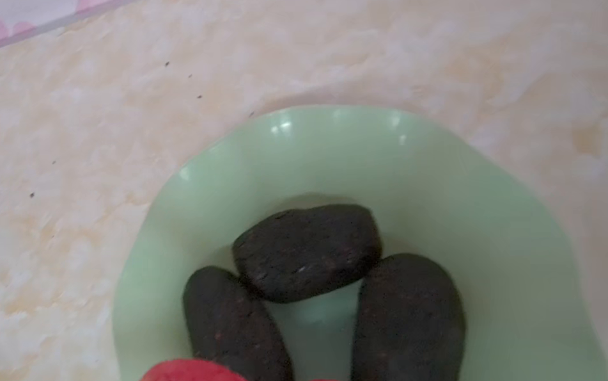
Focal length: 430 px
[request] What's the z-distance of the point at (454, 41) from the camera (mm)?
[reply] 360 mm
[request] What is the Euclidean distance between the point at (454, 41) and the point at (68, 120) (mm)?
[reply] 330 mm
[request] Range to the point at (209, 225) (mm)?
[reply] 276 mm
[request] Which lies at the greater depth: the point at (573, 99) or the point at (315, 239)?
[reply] the point at (573, 99)
